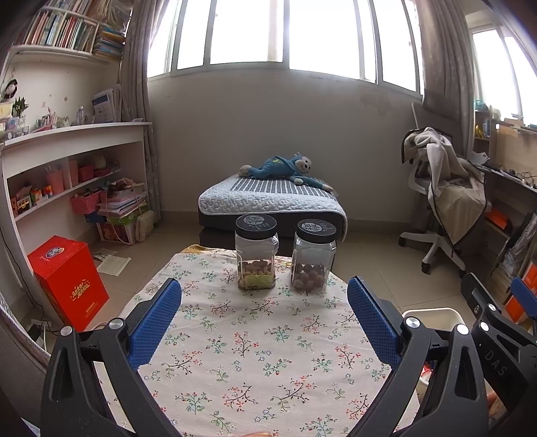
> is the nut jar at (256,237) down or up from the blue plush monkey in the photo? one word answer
Down
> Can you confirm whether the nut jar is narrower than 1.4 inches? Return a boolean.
False
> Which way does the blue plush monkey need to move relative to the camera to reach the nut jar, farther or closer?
Closer
